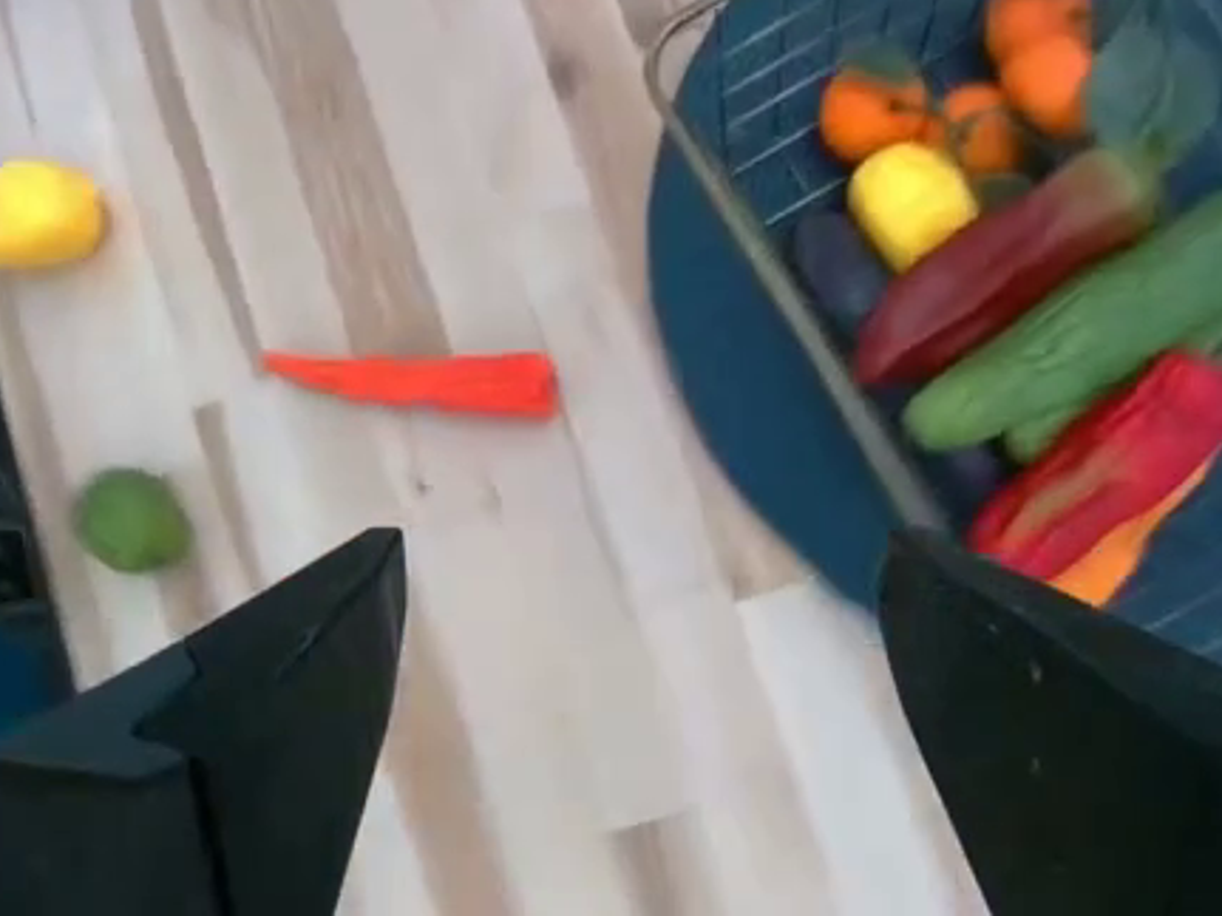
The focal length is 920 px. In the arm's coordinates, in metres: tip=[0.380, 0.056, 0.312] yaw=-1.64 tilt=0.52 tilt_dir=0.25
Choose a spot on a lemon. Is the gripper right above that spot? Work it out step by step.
Lemon: at (911, 197)
Where the gripper would land: (705, 542)
Error right in the image ~ 0.085 m
Error up in the image ~ 0.138 m
Image right, in the arm's axes = (cos(yaw), sin(yaw)) = (cos(-1.64), sin(-1.64)) = (-0.069, -0.998)
Image up, in the arm's axes = (-sin(yaw), cos(yaw)) = (0.998, -0.069)
Move = error right * image right + error up * image up = 0.085 * (-0.069, -0.998) + 0.138 * (0.998, -0.069) = (0.132, -0.094) m
New position = tip + move = (0.380, 0.056) + (0.132, -0.094) = (0.512, -0.038) m
Distance to move = sqrt(0.132**2 + (-0.094)**2) = 0.162 m
Lined up (within 0.02 m)? 0.162 >= 0.02, so no
